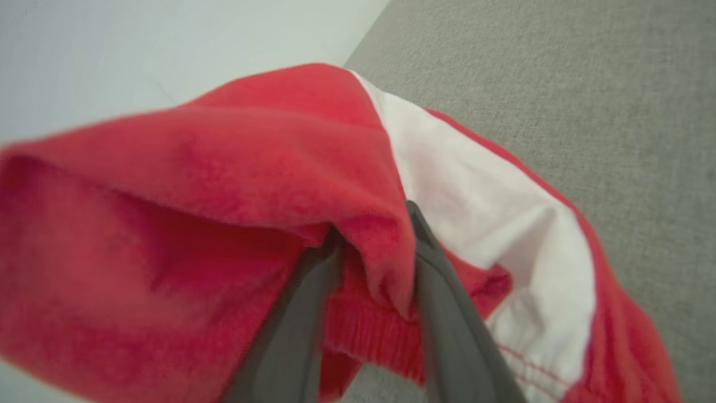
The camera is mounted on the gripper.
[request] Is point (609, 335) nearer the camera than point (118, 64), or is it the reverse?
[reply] That's point (609, 335).
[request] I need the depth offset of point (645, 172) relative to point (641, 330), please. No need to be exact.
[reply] Around 25 mm, I think.
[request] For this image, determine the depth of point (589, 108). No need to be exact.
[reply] Its depth is about 128 mm.
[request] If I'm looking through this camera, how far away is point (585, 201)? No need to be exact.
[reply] The depth is 112 mm.
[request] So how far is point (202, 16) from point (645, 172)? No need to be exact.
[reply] I'd say 392 mm.
